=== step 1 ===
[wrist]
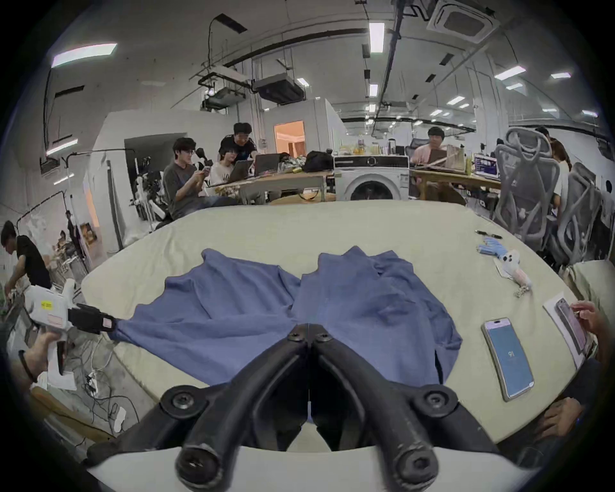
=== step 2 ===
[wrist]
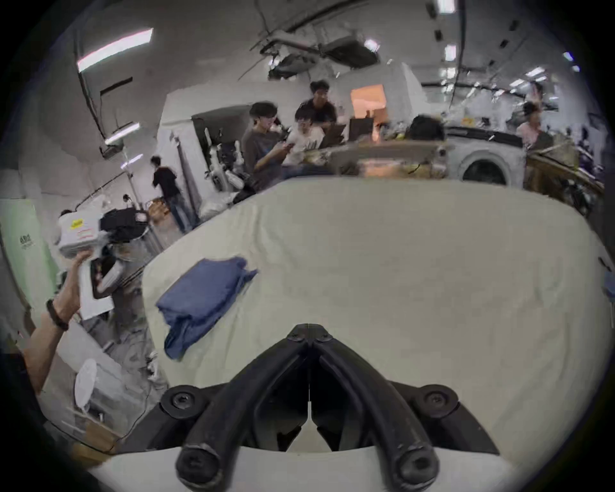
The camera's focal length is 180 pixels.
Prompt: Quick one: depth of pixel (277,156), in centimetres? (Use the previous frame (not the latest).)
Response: 166 centimetres

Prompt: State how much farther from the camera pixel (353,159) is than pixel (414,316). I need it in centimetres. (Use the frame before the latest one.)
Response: 102 centimetres

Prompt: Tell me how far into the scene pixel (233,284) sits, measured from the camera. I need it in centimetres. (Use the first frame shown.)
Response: 38 centimetres

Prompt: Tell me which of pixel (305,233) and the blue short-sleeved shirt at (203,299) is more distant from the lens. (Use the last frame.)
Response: pixel (305,233)

